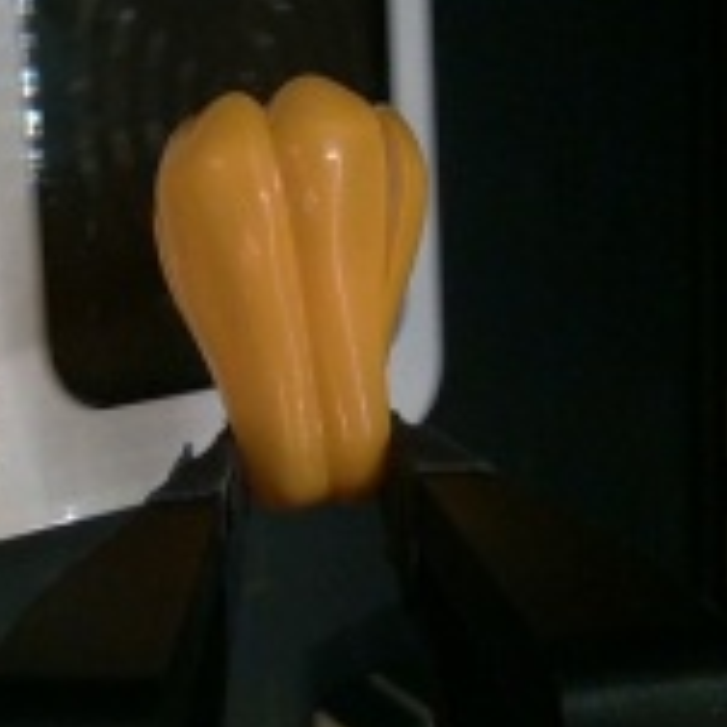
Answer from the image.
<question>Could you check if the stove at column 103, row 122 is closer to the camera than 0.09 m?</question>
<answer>No</answer>
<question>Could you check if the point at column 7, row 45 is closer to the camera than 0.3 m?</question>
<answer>Yes</answer>
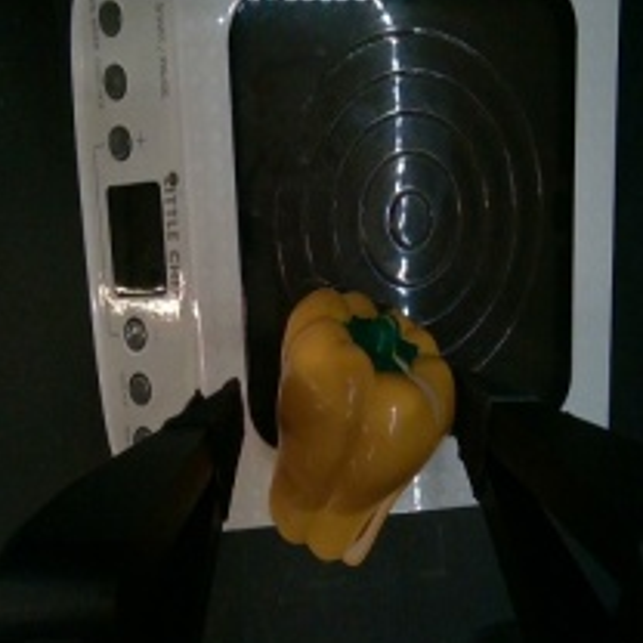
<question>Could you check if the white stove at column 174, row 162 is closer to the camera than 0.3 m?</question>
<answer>Yes</answer>
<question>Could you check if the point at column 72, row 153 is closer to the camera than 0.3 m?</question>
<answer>Yes</answer>
